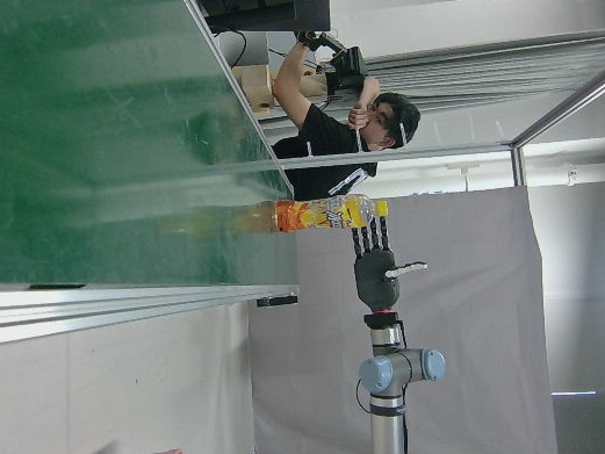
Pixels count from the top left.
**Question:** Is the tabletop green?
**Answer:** Yes, the tabletop is green.

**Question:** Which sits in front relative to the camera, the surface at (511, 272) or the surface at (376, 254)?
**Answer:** The surface at (376, 254), by the look of it.

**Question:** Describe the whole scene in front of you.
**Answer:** The view is turned on its side and shows a glossy green table with a drink bottle standing on it and a black robotic hand on a grey and white arm close by. A dark-haired person in a black top is beyond the table near some black equipment. Grey curtains or sheets and metal framing are in the background.

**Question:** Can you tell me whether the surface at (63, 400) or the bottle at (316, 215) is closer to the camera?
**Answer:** The surface at (63, 400) is the nearer one.

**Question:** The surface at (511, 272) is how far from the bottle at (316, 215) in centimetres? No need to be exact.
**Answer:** I'd say 84 cm.

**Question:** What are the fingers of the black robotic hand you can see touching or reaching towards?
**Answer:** The fingertips are at or very near the top of the drink bottle with the yellow cap, though it isn't clear whether they are touching it.

